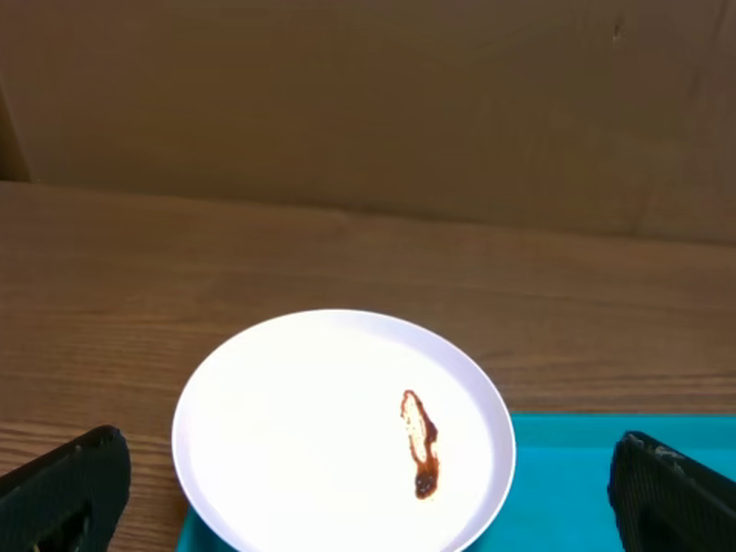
Quick sanity check: the spot at pixel (16, 51) more than 0.3m out from the camera? Reply YES or NO.
Answer:
YES
Give me the range from the camera to the spot at pixel (147, 109). Report lengths in m. Just the number.
Answer:
0.607
Which one is more distant from the lens: the spot at pixel (560, 144) or the spot at pixel (637, 443)?
Answer:
spot at pixel (560, 144)
Taking the spot at pixel (471, 528) as the closer one, how much farther is the spot at pixel (302, 414) (m)? Just the number.
Answer:
0.069
Is it more than 0.9m from the camera to the spot at pixel (267, 290)? Reply YES or NO.
Answer:
NO
